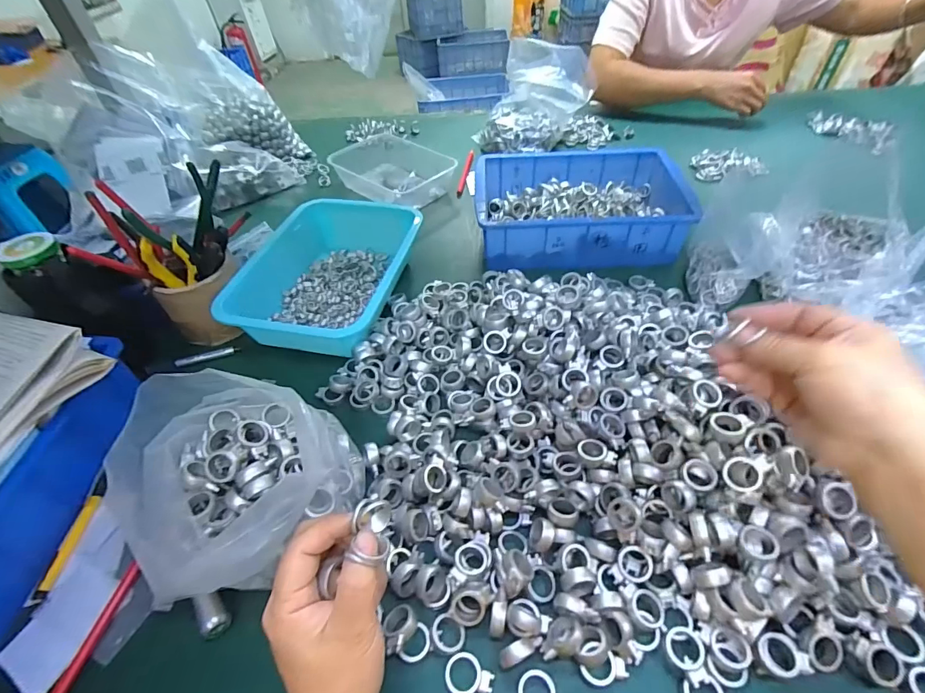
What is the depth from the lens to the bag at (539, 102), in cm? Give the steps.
Opposite edges: (580, 47), (483, 153)
True size across the line of sight ~ 28.0 cm
Apparent size = sqrt((580 - 483)**2 + (153 - 47)**2) = 144 px
Focal length ~ 430 px
Distance from the camera = focal length * true size / apparent size = 430 * 28.0 / 144 = 83.6 cm
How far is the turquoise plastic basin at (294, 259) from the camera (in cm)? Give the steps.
Opposite edges: (354, 200), (273, 347)
True size across the line of sight ~ 23.3 cm
Apparent size = sqrt((354 - 273)**2 + (347 - 200)**2) = 168 px
Distance from the camera = focal length * true size / apparent size = 430 * 23.3 / 168 = 59.6 cm
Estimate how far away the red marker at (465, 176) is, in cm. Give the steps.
Opposite edges: (472, 150), (458, 198)
True size across the line of sight ~ 9.8 cm
Apparent size = sqrt((472 - 458)**2 + (198 - 150)**2) = 50 px
Distance from the camera = focal length * true size / apparent size = 430 * 9.8 / 50 = 84.3 cm
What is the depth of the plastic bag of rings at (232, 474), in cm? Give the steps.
Opposite edges: (107, 485), (365, 485)
True size across the line of sight ~ 22.3 cm
Apparent size = 365 - 107 = 258 px
Distance from the camera = focal length * true size / apparent size = 430 * 22.3 / 258 = 37.2 cm
